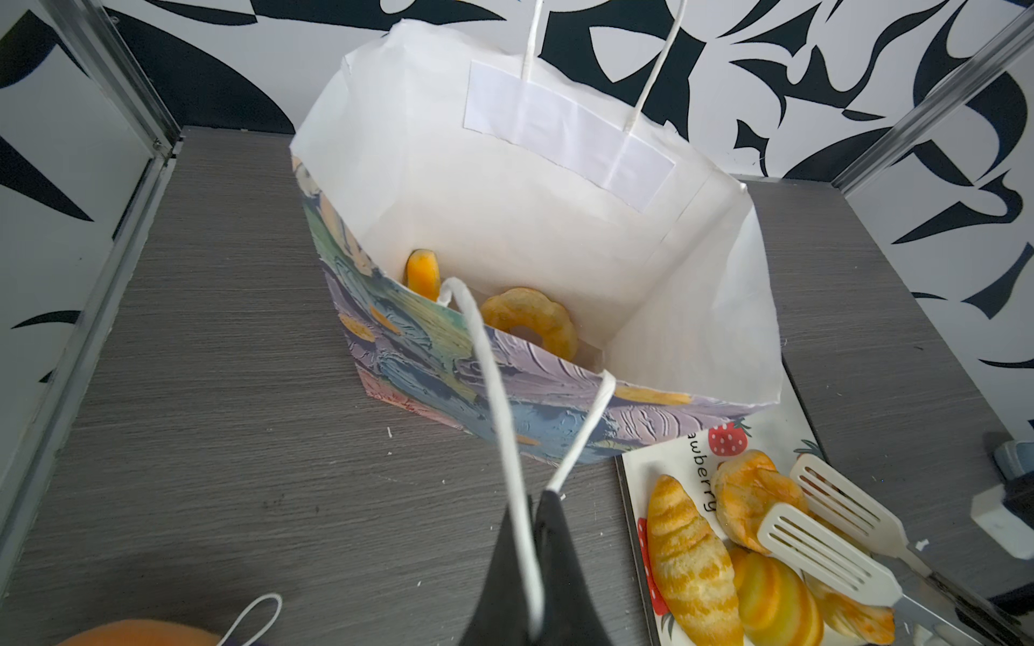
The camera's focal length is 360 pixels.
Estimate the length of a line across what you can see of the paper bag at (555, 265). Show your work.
True size ≈ 22.3 cm
Edge pixels: (295, 170), (779, 347)
Size in the image = √((779 - 295)² + (347 - 170)²) = 515 px
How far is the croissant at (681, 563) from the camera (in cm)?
30.9
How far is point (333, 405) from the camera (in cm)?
34.7
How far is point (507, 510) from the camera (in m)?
0.088
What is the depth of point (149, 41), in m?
0.402
